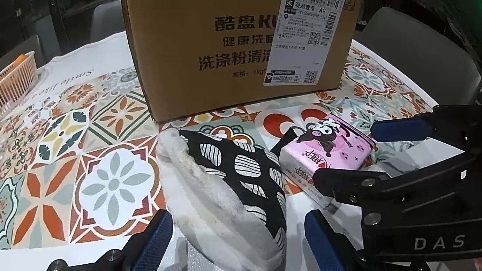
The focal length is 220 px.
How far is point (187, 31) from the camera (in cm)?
14.2
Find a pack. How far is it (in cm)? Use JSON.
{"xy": [325, 156], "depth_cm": 14.1}
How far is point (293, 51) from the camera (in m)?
0.188
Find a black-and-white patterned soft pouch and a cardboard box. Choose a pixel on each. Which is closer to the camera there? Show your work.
Black-and-white patterned soft pouch: at (238, 195), depth ≈ 9.7 cm
Cardboard box: at (241, 34), depth ≈ 15.9 cm
Comparison: 9.7 < 15.9
Answer: black-and-white patterned soft pouch
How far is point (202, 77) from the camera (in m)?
0.179
